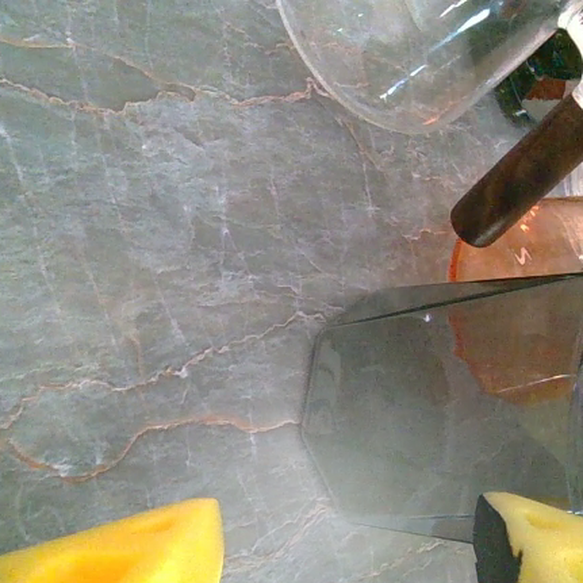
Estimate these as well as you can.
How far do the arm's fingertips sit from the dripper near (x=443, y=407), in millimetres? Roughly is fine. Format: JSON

{"answer_mm": 60}

